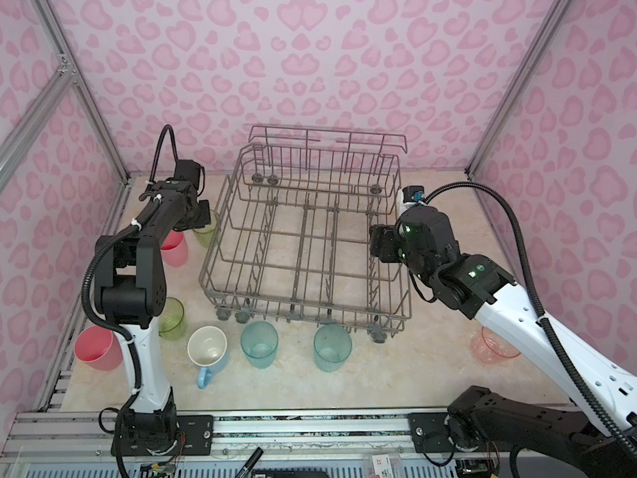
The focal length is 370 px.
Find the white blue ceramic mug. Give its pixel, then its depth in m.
(205, 342), 0.781 m
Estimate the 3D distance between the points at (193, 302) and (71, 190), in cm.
45.3
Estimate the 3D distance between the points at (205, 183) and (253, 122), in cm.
33.7
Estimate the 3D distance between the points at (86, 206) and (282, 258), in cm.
59.0
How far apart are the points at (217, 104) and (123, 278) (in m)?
0.644
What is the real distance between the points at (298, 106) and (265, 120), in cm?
11.2
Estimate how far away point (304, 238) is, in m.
1.017
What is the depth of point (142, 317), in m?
0.557
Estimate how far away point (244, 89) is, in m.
1.035
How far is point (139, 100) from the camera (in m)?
1.053
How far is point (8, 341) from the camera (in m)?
0.761
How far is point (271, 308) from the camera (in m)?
0.918
